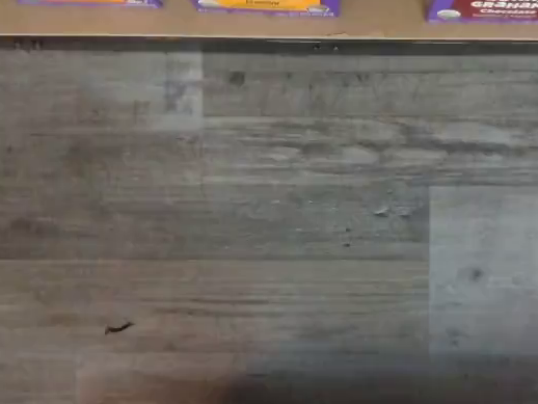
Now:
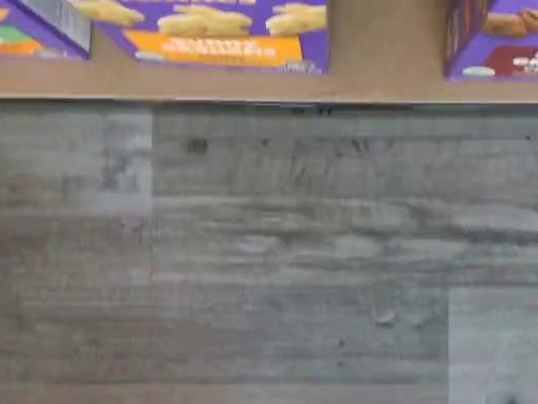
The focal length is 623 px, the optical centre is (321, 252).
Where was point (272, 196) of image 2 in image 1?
[294, 117]
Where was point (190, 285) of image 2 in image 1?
[232, 185]
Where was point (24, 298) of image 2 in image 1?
[105, 195]
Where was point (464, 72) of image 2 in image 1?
[438, 14]
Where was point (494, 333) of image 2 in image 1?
[464, 222]
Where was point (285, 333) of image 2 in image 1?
[304, 222]
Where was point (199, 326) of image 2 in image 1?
[239, 217]
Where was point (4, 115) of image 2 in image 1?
[89, 54]
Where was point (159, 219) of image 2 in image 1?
[208, 134]
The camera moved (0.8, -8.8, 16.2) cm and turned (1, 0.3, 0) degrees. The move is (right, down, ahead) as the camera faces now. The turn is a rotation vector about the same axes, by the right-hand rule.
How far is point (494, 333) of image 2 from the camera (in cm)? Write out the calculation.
Match in image 1: (464, 222)
Lens distortion: small
With the camera's turn undone = (464, 222) rotated by (-1, -0.3, 0) degrees = (460, 233)
Disparity in y = 233 − 333 = -100 px
Pixels from centre = 233 − 252 = -19 px
Depth = (focal length × move down − pixels from centre × move ahead) / disparity = (623 × (-8.8) − (-19) × 16.2) / (-100) = (-5482.4 − (-307.8)) / (-100) = -5174.6 / (-100) = 51.7 cm
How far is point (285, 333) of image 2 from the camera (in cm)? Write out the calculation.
Match in image 1: (304, 222)
Lens distortion: small
With the camera's turn undone = (304, 222) rotated by (-1, -0.3, 0) degrees = (301, 233)
Disparity in y = 233 − 333 = -100 px
Pixels from centre = 233 − 252 = -19 px
Depth = (focal length × move down − pixels from centre × move ahead) / disparity = (623 × (-8.8) − (-19) × 16.2) / (-100) = (-5482.4 − (-307.8)) / (-100) = -5174.6 / (-100) = 51.7 cm
